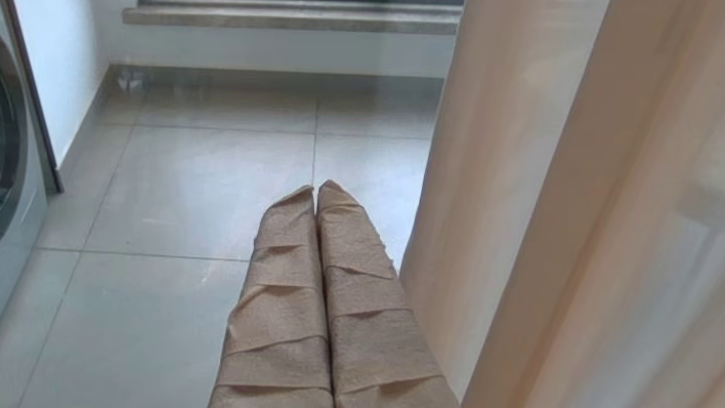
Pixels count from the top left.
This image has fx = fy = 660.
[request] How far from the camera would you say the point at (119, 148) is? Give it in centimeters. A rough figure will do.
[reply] 169 centimeters or so.
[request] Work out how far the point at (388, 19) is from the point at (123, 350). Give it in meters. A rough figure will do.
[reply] About 1.08 meters apart.
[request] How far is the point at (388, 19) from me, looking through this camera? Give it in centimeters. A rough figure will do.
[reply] The point at (388, 19) sits about 179 centimeters away.
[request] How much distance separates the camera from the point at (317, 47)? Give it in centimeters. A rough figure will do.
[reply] It's about 184 centimeters away.
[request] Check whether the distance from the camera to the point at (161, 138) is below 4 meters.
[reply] yes
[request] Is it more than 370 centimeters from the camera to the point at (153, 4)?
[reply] no
